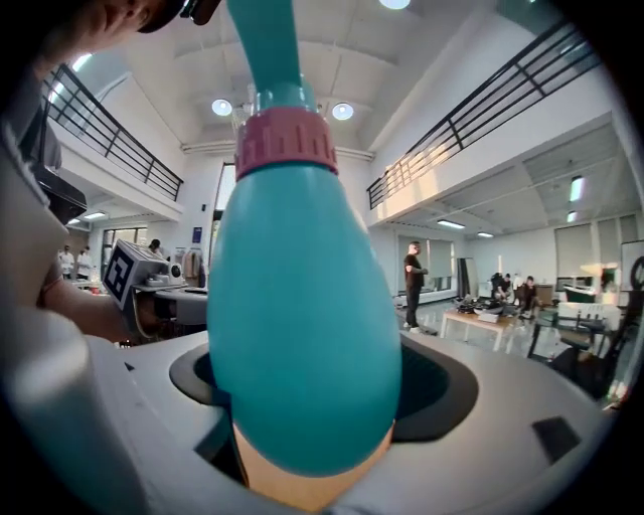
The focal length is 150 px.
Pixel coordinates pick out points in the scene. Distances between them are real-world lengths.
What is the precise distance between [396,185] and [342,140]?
2622 mm

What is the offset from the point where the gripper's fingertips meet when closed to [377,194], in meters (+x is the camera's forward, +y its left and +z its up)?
(3.707, -1.651, 1.765)

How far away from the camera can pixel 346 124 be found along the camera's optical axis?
3785 millimetres

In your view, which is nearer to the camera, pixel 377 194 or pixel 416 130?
pixel 416 130

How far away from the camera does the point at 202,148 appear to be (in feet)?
10.383

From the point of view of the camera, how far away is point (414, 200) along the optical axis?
2368mm

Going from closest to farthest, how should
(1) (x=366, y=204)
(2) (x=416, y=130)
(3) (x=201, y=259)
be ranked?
1. (2) (x=416, y=130)
2. (3) (x=201, y=259)
3. (1) (x=366, y=204)

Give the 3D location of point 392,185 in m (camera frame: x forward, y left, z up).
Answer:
(3.221, -1.803, 1.718)

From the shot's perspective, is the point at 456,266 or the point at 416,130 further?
the point at 456,266

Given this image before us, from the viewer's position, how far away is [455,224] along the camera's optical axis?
298.0cm

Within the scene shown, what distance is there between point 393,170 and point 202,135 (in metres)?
5.679

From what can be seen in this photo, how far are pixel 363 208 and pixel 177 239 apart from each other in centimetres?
534.9

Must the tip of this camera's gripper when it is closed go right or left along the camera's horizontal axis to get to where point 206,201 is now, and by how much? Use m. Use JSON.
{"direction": "left", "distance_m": 3.039}

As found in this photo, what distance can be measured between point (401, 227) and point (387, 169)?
1986 mm

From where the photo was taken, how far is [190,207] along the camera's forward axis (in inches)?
132.89

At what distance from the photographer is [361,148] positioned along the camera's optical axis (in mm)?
4092

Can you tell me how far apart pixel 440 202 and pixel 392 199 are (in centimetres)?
102.7

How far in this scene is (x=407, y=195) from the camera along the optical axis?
2537 mm

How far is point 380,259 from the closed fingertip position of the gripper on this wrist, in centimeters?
456.0

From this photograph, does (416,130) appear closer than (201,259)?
Yes

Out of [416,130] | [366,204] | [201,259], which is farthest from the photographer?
[366,204]

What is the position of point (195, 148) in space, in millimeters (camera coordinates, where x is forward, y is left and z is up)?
(3095, 3523, 3150)

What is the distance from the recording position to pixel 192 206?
339.2 cm

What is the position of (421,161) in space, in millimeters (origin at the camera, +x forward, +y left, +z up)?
(2291, -1984, 1839)

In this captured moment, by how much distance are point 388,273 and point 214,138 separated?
6723 mm

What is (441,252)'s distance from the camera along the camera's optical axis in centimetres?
477.9
